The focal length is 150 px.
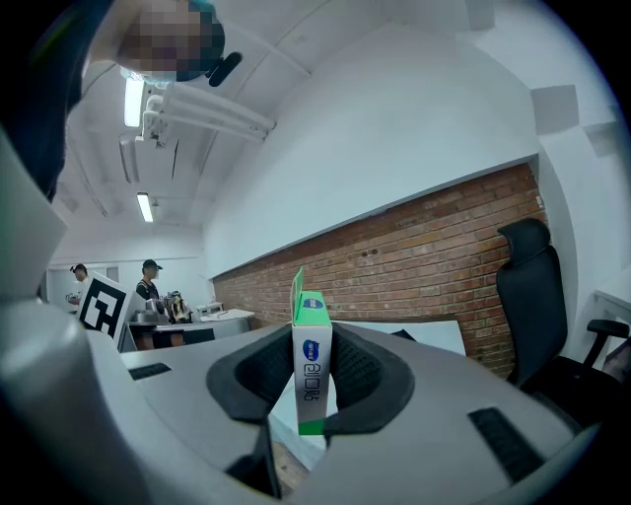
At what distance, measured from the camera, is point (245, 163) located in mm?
1779

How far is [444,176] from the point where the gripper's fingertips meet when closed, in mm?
827

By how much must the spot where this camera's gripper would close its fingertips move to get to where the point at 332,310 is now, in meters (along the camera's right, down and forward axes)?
(0.148, 0.418, 1.010)

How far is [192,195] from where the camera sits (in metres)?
2.492

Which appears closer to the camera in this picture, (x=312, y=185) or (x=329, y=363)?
(x=329, y=363)

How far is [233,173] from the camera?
6.806 ft

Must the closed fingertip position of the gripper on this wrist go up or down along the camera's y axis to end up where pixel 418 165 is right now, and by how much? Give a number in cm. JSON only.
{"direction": "up", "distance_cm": 46.9}

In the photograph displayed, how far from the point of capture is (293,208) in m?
1.161

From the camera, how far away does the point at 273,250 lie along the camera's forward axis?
1.360m

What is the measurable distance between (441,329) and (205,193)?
3.831 metres

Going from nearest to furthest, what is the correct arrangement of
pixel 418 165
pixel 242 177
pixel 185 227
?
pixel 418 165 → pixel 242 177 → pixel 185 227

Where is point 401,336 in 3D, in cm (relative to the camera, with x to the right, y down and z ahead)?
(35.6, 35.5, 50.9)

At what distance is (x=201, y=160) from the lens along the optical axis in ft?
5.896

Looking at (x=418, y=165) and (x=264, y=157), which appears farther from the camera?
(x=264, y=157)

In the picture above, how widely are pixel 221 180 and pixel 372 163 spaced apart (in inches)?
107.19

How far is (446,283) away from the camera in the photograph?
0.630 meters

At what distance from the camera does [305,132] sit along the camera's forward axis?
1.044 meters

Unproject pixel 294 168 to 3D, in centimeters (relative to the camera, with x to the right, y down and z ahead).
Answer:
(-16.9, -68.0, 113.7)

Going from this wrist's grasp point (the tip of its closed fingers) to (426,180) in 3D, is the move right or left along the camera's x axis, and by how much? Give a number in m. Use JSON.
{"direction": "right", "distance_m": 0.535}

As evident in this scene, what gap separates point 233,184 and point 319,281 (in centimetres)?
201.5

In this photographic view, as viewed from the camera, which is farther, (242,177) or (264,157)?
(242,177)

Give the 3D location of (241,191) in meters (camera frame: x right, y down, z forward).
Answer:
(-1.005, -0.797, 1.836)

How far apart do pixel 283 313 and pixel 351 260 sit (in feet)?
3.300

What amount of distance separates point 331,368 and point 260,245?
154.5cm

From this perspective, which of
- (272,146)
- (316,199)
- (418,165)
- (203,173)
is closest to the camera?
(418,165)

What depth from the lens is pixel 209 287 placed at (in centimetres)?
365.9

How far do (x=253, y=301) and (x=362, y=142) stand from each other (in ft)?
7.184
